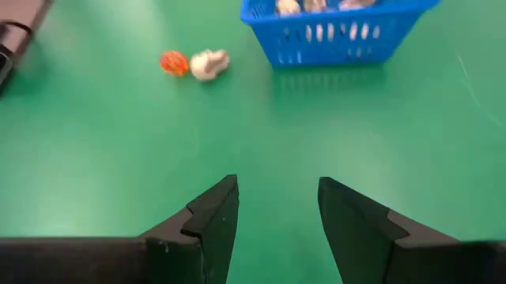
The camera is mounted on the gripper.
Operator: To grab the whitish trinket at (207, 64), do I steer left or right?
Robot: left
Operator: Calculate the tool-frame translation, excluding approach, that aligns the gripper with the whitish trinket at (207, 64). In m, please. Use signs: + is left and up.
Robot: (0.049, 0.043)
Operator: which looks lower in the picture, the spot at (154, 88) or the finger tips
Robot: the finger tips
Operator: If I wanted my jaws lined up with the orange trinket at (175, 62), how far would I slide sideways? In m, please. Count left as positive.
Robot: 0.080
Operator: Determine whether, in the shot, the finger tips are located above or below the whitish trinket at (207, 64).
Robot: below
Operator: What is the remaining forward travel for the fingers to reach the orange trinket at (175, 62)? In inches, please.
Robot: 5.2
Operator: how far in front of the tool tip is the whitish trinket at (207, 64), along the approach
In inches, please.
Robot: 4.7
